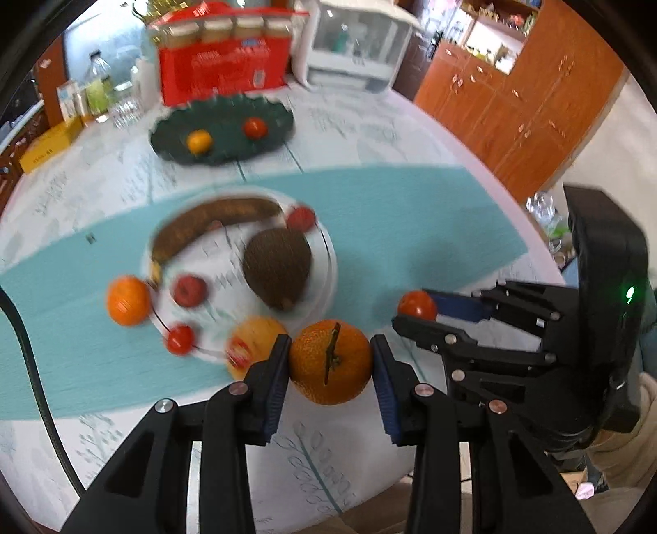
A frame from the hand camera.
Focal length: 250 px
viewer distance to the table at (x=410, y=123): 51.2 cm.
camera range to pixel (x=523, y=142): 114.6 cm.
depth reading for pixel (x=514, y=345): 26.2 cm.
